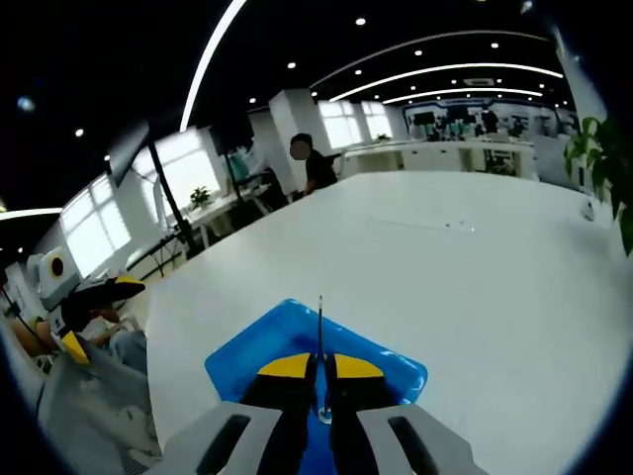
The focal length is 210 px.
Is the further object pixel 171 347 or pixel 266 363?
pixel 171 347

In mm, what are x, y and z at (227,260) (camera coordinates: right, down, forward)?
(-250, 19, 533)

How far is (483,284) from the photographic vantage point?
0.702 feet

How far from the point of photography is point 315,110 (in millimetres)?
3441

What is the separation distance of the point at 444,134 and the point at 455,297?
541.5 cm

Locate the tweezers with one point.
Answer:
(320, 330)

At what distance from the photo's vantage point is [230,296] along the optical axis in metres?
0.37

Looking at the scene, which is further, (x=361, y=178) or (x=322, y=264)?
(x=361, y=178)

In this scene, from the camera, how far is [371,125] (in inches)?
211.64

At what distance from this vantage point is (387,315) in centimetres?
23.5

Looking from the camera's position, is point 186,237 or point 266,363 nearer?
point 266,363

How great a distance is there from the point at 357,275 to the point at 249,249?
34.5 centimetres

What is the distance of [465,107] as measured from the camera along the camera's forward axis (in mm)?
3038

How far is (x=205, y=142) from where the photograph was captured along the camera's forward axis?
3.36 meters

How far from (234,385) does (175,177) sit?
4.32m

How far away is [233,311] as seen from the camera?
0.32 meters

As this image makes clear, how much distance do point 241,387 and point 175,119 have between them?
14.356 ft

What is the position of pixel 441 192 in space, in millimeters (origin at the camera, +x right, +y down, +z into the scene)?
(374, -188, 543)
